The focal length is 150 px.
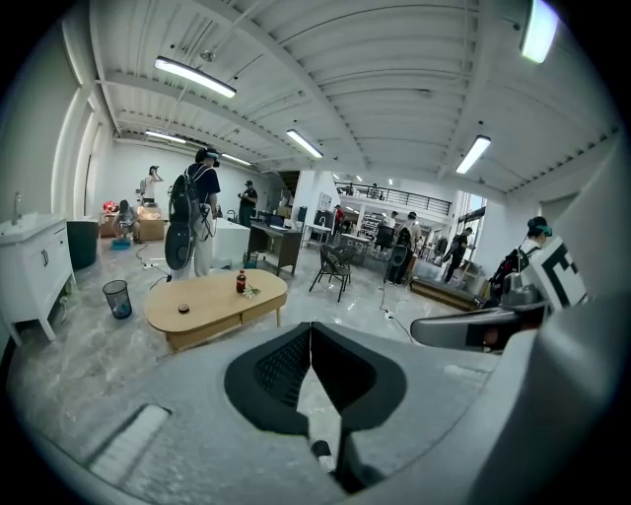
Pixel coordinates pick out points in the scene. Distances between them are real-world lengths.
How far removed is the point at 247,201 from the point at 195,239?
3408 mm

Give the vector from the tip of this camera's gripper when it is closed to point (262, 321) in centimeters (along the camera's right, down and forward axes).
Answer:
(-48.5, 63.1, 121.5)

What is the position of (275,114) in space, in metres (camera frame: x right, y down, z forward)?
(-0.705, -2.614, 2.251)

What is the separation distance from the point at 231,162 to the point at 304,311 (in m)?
5.488

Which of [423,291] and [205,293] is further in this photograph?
[423,291]

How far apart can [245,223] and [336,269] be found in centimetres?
367.6

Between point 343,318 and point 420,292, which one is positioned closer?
point 343,318

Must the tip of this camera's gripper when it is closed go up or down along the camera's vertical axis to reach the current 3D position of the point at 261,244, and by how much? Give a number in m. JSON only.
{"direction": "up", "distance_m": 0.168}

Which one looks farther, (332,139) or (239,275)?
(332,139)

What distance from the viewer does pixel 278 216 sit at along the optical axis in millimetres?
4753

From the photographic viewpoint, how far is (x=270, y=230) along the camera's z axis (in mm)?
2199

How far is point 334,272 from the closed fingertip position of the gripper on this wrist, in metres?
1.856

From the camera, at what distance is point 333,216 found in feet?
15.828

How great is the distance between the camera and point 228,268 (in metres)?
2.239

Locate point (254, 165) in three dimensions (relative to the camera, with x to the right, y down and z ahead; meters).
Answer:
(-2.135, -3.178, 4.937)

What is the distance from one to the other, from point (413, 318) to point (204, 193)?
306.2cm

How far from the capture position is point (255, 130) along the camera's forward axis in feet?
8.890

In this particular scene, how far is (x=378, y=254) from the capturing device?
428.2cm

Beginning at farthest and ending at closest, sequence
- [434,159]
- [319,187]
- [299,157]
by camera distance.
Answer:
[319,187] > [299,157] > [434,159]

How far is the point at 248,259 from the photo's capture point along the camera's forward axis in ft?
7.987

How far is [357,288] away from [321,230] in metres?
2.389

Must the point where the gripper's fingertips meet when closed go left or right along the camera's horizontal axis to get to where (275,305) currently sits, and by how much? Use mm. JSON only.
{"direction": "left", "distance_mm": 276}

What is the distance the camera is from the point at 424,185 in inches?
167.63

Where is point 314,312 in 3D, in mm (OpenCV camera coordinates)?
(21, 720, 1661)

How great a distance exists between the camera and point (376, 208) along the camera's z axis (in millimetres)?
5131

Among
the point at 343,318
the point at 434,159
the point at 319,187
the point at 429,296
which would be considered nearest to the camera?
the point at 343,318

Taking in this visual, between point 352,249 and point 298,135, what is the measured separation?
2421 mm
